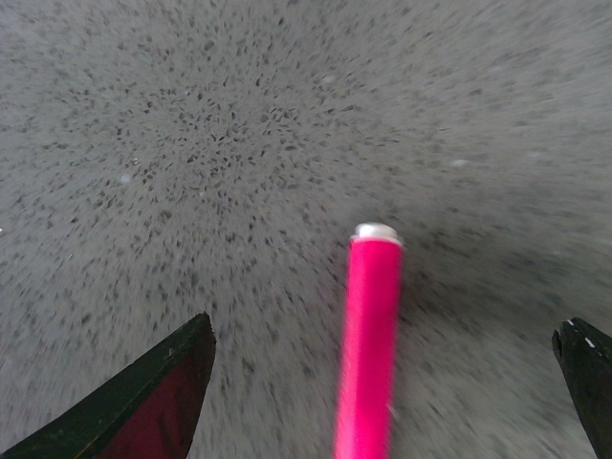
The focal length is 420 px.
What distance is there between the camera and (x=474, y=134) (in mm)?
141

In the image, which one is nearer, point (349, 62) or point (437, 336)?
point (437, 336)

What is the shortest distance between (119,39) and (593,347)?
21.5 cm

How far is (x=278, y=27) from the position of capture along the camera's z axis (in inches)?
6.85

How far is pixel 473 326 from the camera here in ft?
0.42

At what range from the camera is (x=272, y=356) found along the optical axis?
14.3 cm

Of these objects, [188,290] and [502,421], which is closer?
[502,421]

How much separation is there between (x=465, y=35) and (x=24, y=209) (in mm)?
192

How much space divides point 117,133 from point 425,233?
134mm

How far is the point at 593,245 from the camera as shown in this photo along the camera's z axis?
0.12 metres

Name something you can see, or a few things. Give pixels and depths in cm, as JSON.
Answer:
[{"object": "pink pen", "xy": [366, 335], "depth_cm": 12.7}]

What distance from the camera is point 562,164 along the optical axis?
0.426ft

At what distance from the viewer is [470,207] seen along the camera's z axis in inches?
5.33

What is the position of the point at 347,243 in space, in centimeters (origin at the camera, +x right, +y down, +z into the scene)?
(1.5, 0.5, 14.4)

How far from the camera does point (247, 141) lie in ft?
0.54

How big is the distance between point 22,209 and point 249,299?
11.2cm

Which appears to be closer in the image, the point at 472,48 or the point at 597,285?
the point at 597,285

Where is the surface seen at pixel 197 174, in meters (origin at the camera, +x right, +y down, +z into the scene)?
(-0.042, -0.021, 0.167)
